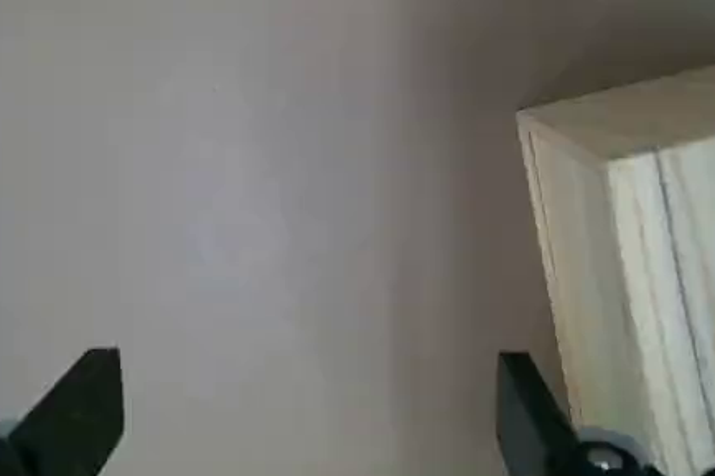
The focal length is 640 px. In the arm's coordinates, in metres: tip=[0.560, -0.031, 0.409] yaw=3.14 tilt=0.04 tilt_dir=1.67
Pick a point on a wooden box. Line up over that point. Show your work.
Wooden box: at (700, 198)
Spot straight below the gripper: (343, 136)
Error right in the image ≈ 0.201 m
Error up in the image ≈ -0.008 m
Image right, in the arm's axes = (cos(yaw), sin(yaw)) = (cos(3.14), sin(3.14)) = (-1.000, 0.002)
Image up, in the arm's axes = (-sin(yaw), cos(yaw)) = (-0.002, -1.000)
Move = error right × image right + error up × image up = 0.201 × (-1.000, 0.002) + (-0.008) × (-0.002, -1.000) = (-0.201, 0.008) m
Goal = tip + move = (0.560, -0.031) + (-0.201, 0.008) = (0.359, -0.023) m
Distance to move = √((-0.201)² + 0.008²) = 0.201 m
Already lined up (within 0.02 m)? 0.201 ≥ 0.02, so no
